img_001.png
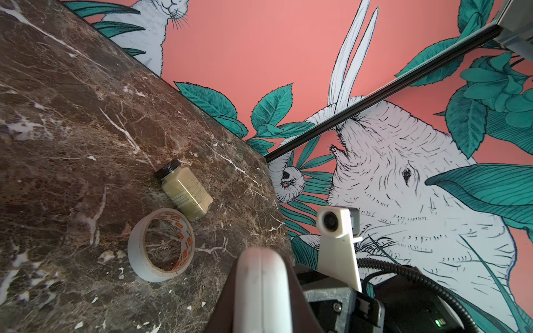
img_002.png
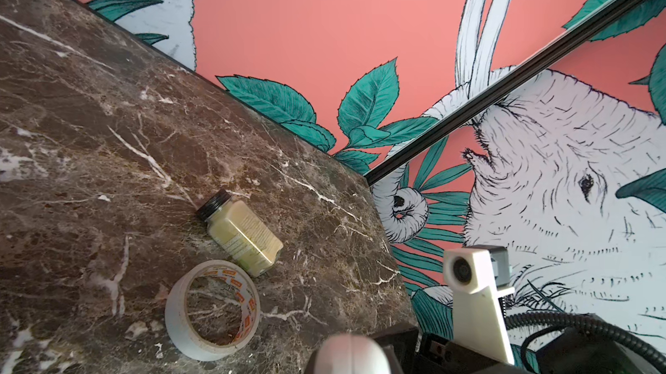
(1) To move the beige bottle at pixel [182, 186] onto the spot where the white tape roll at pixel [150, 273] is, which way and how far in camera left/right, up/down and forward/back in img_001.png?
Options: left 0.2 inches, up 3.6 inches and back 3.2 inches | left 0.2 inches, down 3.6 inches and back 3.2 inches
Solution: left 0.2 inches, down 3.6 inches and back 3.2 inches
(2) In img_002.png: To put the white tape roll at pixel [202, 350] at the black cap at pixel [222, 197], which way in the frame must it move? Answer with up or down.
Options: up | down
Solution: up
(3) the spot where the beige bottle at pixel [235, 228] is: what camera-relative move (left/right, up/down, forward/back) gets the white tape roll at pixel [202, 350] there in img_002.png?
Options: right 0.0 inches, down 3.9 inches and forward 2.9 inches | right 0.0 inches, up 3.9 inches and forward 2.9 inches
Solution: right 0.0 inches, up 3.9 inches and forward 2.9 inches
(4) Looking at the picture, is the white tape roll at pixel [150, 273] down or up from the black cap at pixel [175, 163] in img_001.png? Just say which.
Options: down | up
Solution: down
